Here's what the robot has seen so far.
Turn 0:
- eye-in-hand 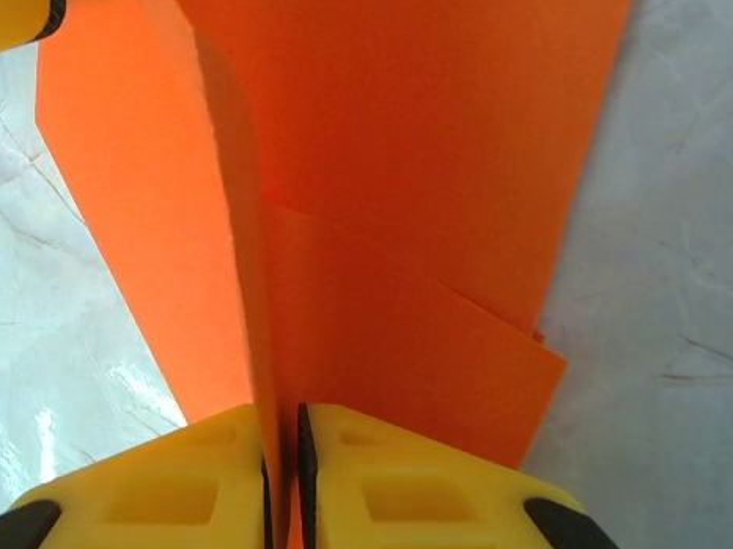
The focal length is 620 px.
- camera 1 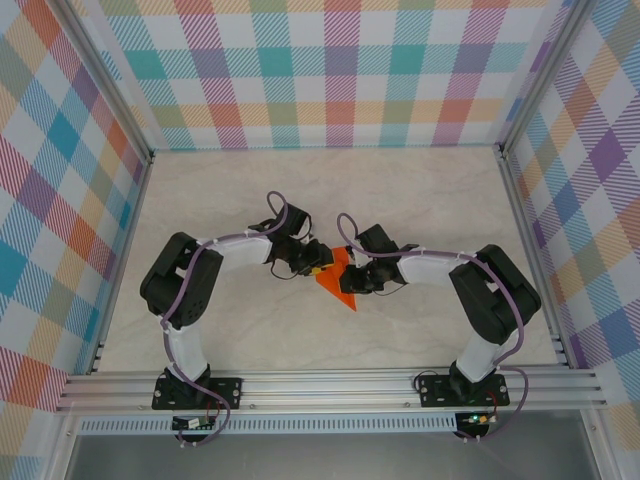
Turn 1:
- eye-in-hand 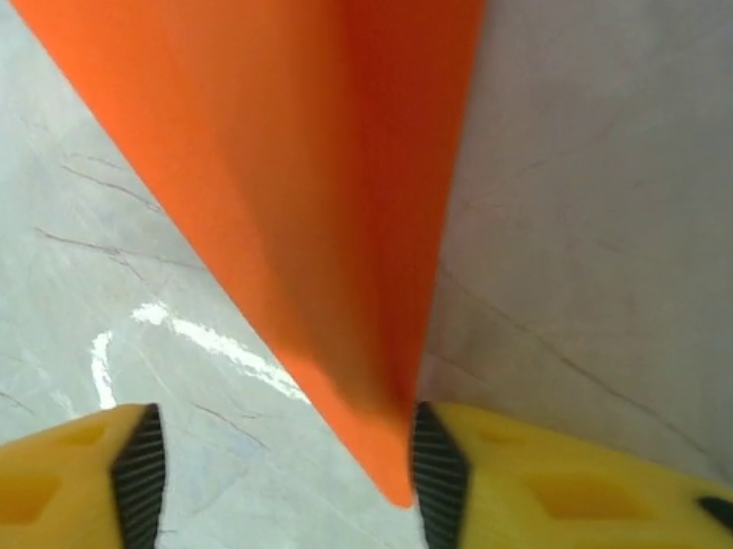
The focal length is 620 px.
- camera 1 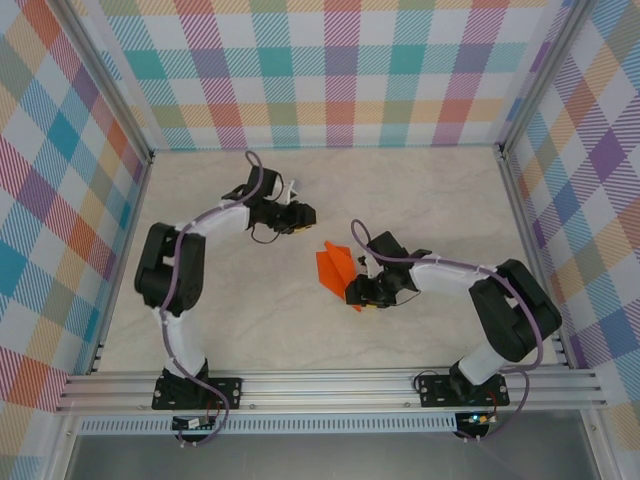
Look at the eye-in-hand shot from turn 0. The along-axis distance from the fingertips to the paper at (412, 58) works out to 1.0 centimeters.
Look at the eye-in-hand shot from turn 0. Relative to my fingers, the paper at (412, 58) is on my right.
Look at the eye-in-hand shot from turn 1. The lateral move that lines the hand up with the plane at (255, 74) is 0.5 centimeters left.
